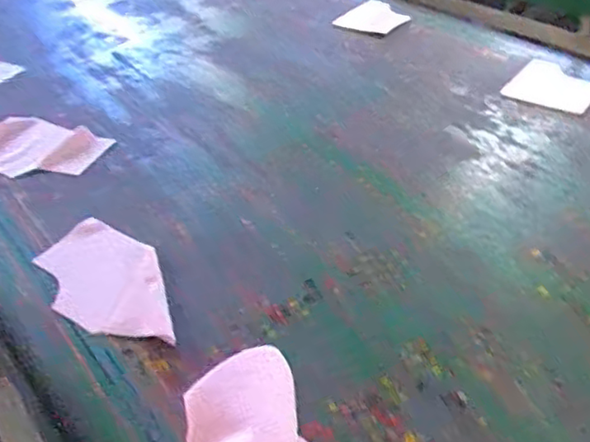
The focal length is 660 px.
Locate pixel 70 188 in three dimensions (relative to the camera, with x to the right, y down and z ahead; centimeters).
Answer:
(-41.2, -6.0, 122.9)

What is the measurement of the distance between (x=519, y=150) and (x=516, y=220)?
166mm

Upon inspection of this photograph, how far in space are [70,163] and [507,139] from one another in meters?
0.787

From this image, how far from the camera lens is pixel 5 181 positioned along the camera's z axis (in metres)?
1.244

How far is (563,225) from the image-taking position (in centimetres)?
97.8

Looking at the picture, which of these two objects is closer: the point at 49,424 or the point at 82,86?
the point at 49,424

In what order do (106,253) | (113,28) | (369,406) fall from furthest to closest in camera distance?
(113,28)
(106,253)
(369,406)

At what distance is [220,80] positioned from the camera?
56.11 inches

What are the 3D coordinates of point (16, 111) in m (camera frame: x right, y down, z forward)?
(-0.545, -0.215, 1.316)

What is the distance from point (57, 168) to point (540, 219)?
846 millimetres

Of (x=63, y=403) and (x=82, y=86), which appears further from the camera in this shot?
(x=82, y=86)

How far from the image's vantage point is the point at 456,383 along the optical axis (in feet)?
2.521

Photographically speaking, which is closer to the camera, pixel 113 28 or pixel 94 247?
pixel 94 247

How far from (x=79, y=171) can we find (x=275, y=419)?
35.44 inches

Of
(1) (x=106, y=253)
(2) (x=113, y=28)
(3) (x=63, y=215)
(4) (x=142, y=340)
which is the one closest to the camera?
(4) (x=142, y=340)

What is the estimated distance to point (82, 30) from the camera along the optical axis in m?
1.744

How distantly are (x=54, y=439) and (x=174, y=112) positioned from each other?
70.4cm

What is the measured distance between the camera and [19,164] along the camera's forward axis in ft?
4.057

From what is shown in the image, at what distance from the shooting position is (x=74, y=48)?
1.633 meters

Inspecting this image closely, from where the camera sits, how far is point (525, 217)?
1015mm

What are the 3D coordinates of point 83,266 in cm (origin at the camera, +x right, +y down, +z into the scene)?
(-31.4, 6.8, 99.4)

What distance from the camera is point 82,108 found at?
137.3cm

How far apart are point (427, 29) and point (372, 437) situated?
3.221ft
